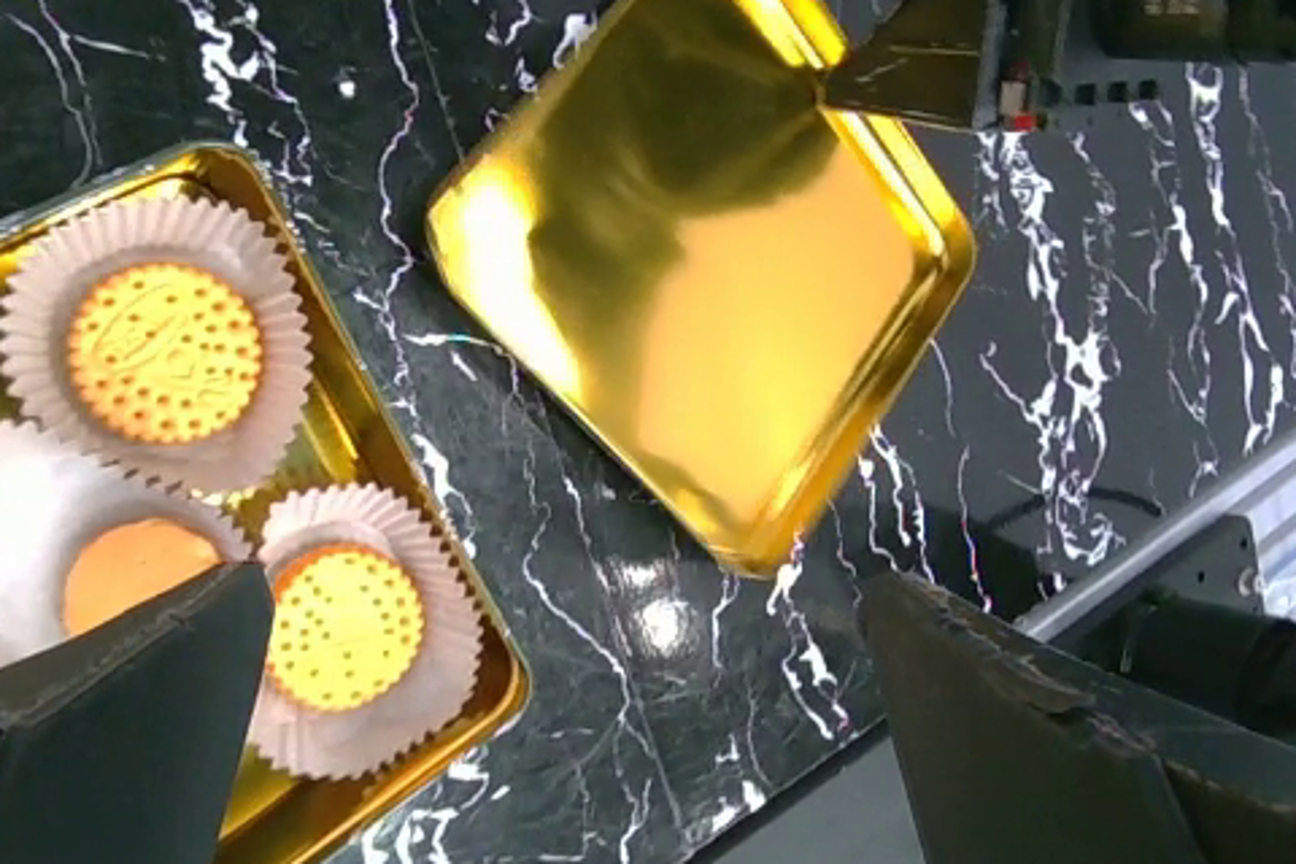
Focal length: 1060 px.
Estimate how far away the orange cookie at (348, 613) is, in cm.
30.5
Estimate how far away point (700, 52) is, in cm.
36.7
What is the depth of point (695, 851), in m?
0.392
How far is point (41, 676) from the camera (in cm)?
9.9
